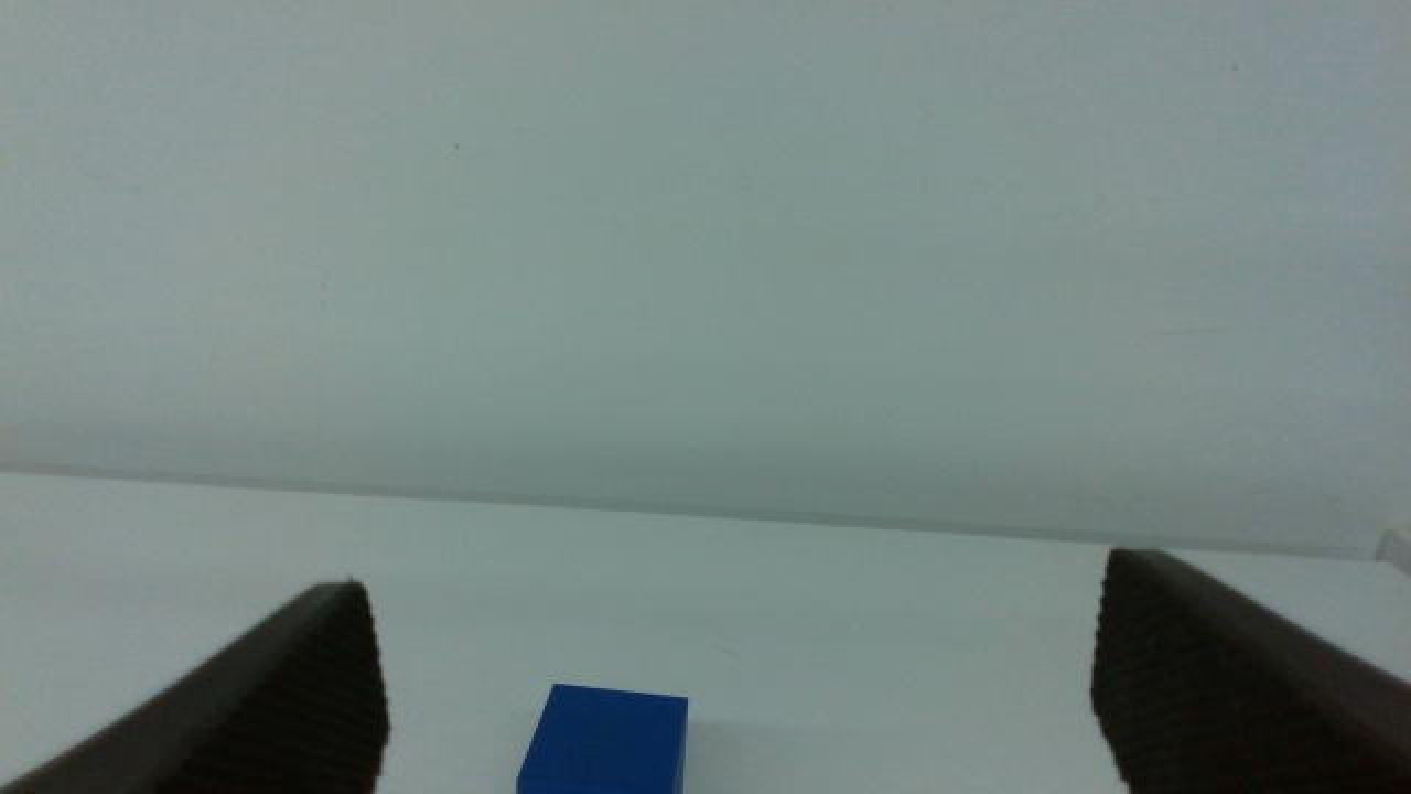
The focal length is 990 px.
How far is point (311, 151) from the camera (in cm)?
57.8
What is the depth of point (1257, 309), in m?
0.610
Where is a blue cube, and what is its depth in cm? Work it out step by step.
Position in the image: (605, 739)
Endpoints: (534, 738), (684, 738)
Apparent size = 684 - 534 = 150 px
Real size: about 5.6 cm
Distance from the camera = focal length * real size / apparent size = 990 * 5.6 / 150 = 37.0 cm
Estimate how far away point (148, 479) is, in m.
0.648
